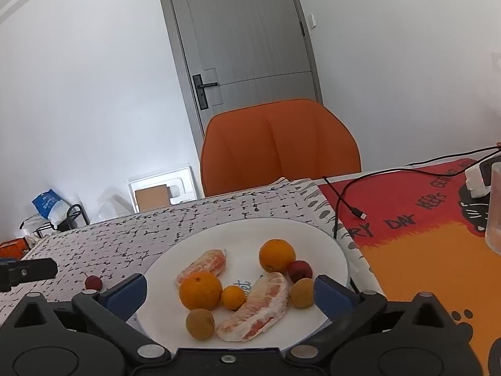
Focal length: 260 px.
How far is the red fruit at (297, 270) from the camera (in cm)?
24.9
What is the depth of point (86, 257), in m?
0.41
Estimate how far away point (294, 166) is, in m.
0.77
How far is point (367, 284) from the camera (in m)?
0.22
